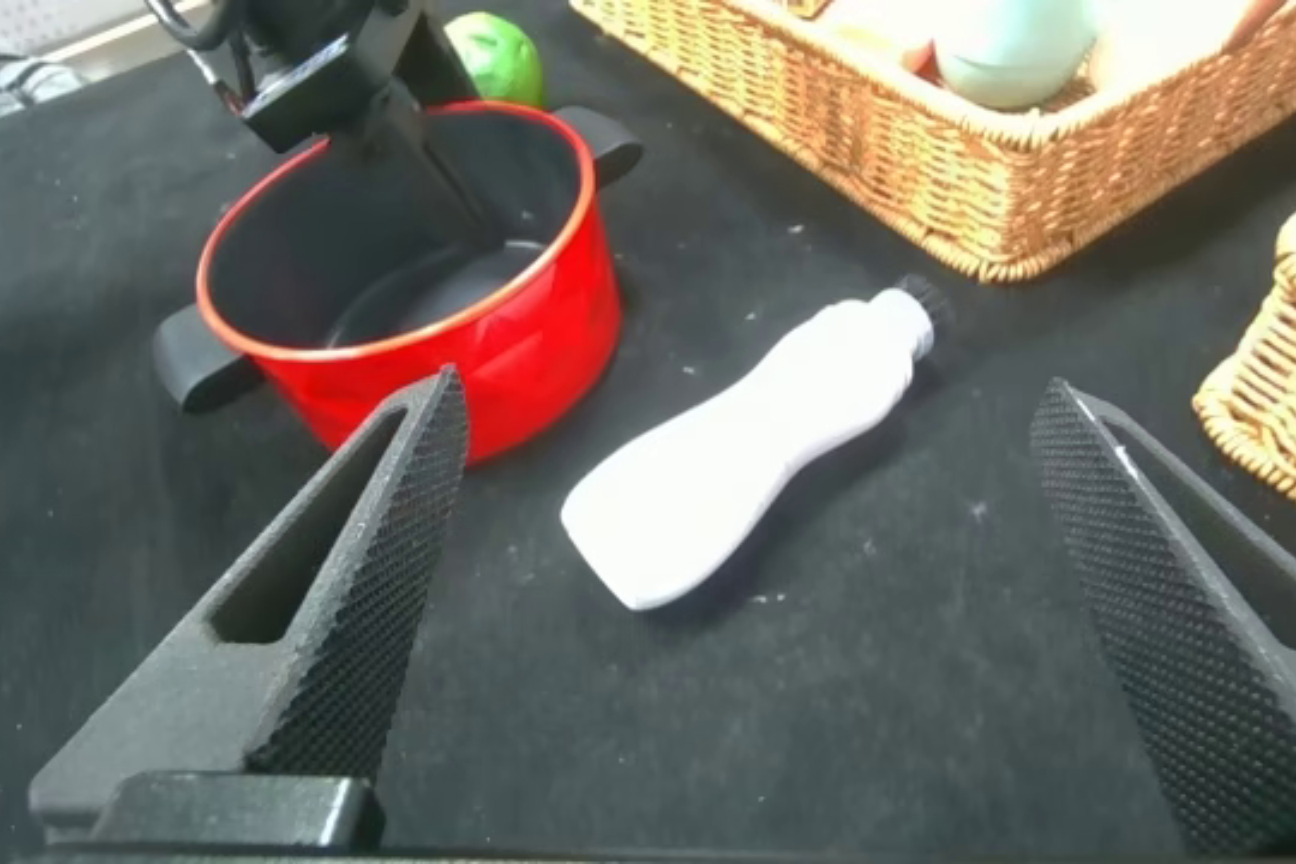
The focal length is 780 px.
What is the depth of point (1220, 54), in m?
0.271
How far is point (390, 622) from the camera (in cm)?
9.8
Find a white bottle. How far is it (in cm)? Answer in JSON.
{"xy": [666, 505], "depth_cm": 23.4}
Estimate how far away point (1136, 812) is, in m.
0.190
